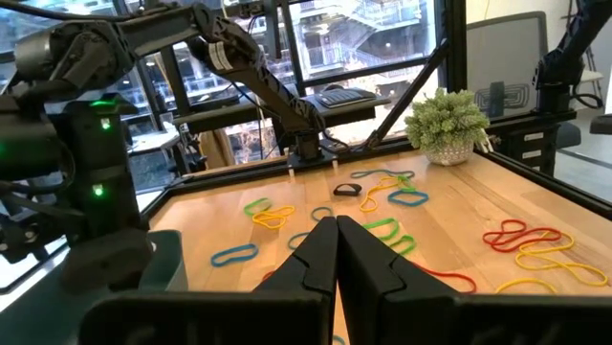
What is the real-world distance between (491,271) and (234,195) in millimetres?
527

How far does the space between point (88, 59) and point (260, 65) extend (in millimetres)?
291

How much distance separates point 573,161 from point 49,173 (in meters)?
2.870

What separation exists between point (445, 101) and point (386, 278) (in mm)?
589

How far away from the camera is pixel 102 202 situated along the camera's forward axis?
0.928ft

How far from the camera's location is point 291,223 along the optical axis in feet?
1.744

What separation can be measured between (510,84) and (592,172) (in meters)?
1.378

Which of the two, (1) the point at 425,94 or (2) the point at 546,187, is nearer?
(2) the point at 546,187

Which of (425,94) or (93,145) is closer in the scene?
(93,145)

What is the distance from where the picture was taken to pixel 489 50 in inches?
44.63

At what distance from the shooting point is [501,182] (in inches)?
20.65

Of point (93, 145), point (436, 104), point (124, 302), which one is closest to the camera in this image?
point (124, 302)

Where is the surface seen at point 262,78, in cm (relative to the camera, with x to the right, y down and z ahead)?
(-8.1, -17.0, 53.8)

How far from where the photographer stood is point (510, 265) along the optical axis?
340mm

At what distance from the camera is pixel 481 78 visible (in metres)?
1.159

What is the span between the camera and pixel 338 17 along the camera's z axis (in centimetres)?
225.5

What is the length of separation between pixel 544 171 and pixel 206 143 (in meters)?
2.281

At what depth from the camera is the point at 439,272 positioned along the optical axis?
351mm

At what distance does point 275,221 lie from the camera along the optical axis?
0.546 metres

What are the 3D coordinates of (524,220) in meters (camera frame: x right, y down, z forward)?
(0.290, 0.060, 0.412)

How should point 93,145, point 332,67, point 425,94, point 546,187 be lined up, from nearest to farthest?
point 93,145
point 546,187
point 425,94
point 332,67

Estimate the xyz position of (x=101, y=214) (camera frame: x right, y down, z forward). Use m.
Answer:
(-0.192, 0.035, 0.285)

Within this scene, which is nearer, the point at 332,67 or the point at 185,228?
the point at 185,228
